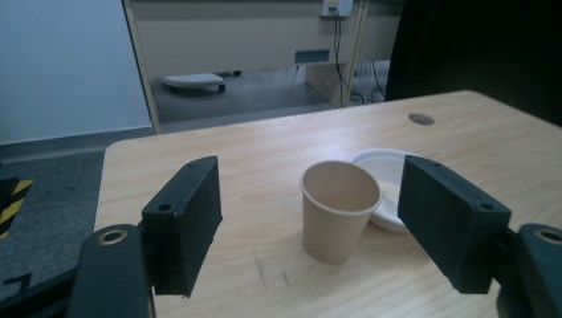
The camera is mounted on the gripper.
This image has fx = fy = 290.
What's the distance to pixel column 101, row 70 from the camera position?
1.290 meters
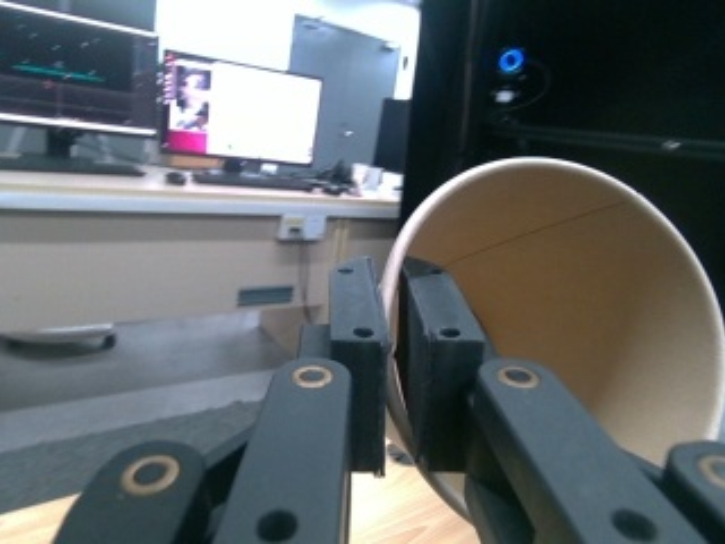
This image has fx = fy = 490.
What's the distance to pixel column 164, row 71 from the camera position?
1.630 meters
